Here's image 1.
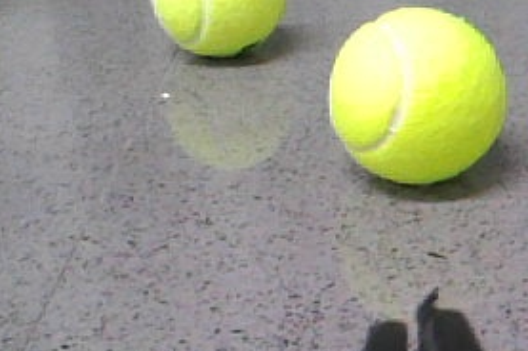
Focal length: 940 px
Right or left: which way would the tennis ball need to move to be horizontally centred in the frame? Left.
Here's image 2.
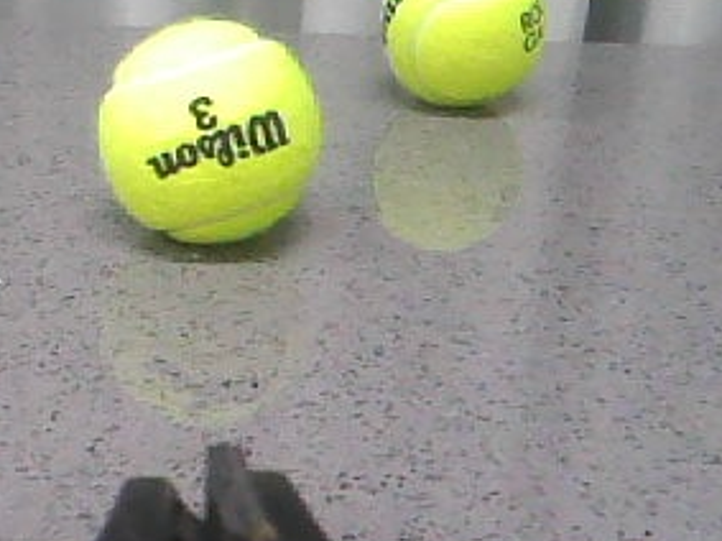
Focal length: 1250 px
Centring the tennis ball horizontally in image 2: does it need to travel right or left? Right.
